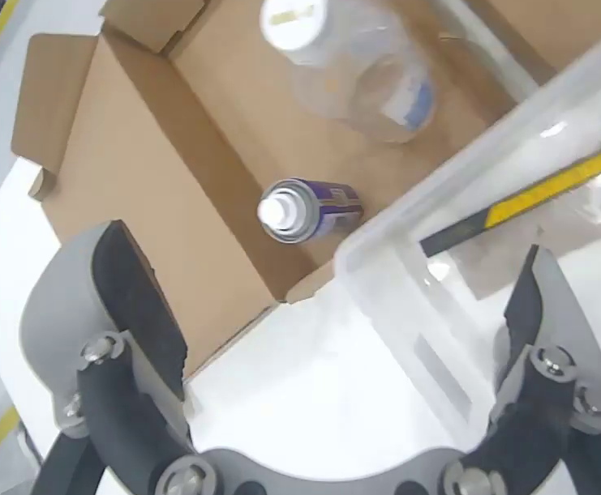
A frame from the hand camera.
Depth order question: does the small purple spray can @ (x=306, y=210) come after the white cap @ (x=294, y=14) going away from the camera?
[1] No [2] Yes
2
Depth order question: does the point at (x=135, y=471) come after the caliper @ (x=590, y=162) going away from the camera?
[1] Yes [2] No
2
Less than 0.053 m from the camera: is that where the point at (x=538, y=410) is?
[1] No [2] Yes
1
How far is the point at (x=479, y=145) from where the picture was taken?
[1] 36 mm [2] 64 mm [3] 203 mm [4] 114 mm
3
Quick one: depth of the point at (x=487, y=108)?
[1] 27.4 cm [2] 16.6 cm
1
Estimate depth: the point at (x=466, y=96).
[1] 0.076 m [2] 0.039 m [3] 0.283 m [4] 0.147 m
3
